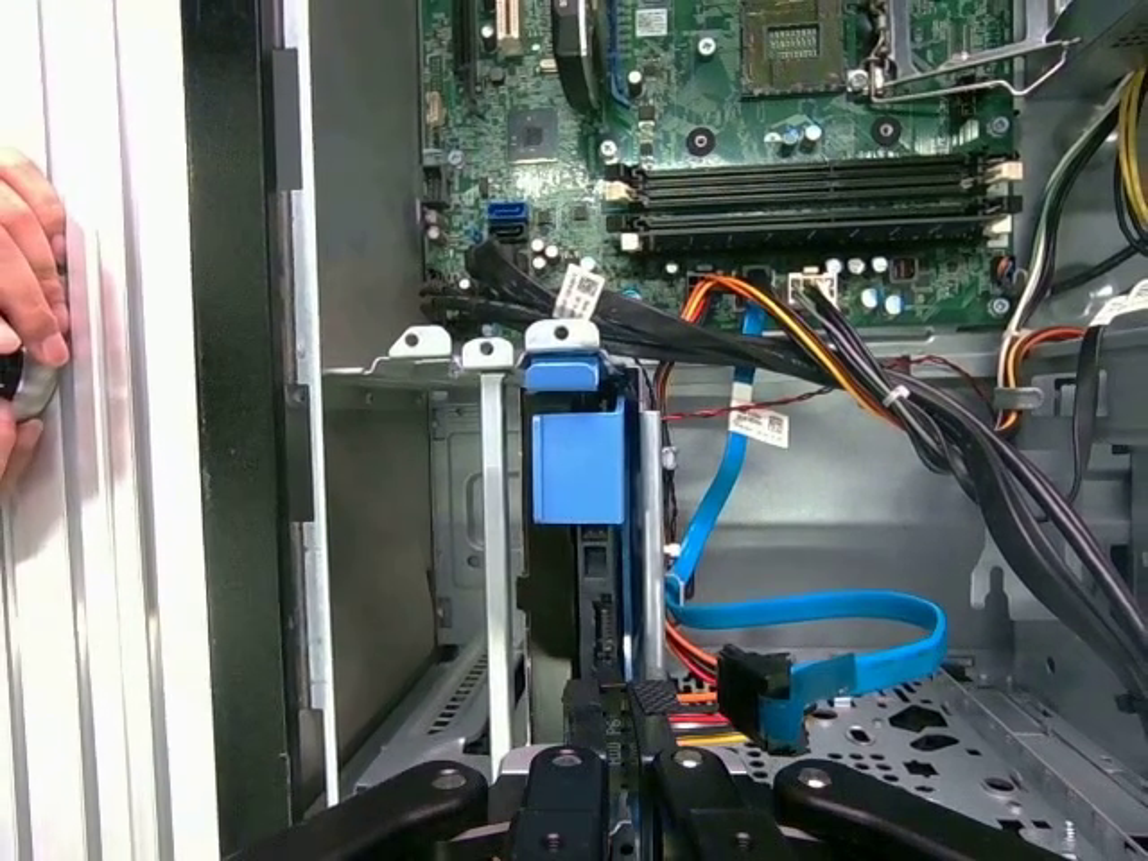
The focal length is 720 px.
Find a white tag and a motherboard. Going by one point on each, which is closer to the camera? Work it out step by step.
White tag: at (580, 295), depth ≈ 23.5 cm
Motherboard: at (655, 144), depth ≈ 30.0 cm
Depths: 23.5 < 30.0
Closer: white tag
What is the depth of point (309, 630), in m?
0.167
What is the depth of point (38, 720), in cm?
36.5
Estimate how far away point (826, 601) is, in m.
0.201
